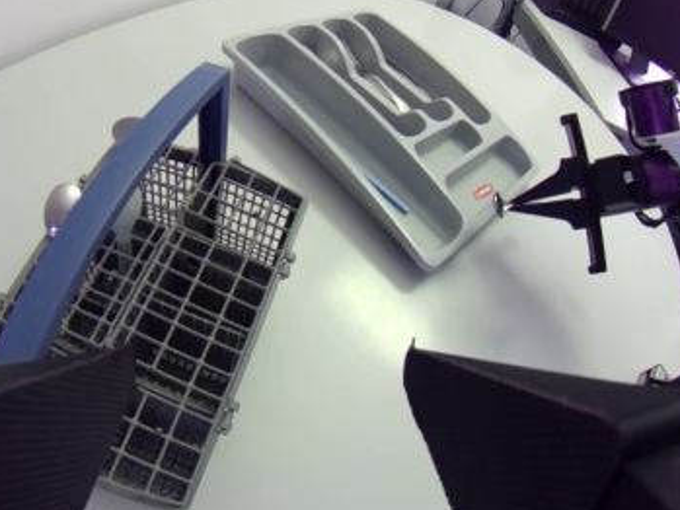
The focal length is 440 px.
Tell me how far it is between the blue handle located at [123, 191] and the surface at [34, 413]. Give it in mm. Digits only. 115
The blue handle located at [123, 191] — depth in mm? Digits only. 152
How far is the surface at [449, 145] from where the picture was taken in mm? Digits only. 555
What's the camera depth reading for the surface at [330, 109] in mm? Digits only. 520
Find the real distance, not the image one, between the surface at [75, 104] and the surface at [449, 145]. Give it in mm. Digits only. 473
